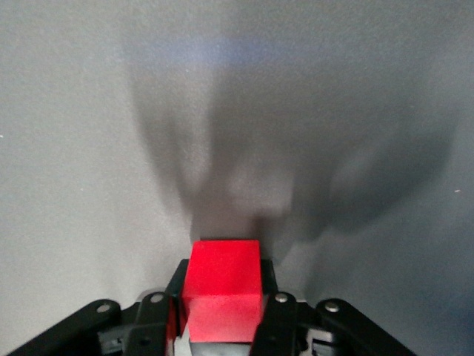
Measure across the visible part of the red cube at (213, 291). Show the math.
Real size ≈ 3.4 cm
Edge pixels: (182, 291), (262, 291)
Size in pixels = 262 - 182 = 80 px
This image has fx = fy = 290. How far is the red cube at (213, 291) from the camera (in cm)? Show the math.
Distance = focal length × real size / size in pixels = 290 × 3.4 / 80 = 12.3 cm
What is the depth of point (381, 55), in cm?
10.7
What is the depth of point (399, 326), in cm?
17.5
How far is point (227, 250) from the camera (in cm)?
14.3
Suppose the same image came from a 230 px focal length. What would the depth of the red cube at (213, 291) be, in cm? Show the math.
Distance = focal length × real size / size in pixels = 230 × 3.4 / 80 = 9.8 cm
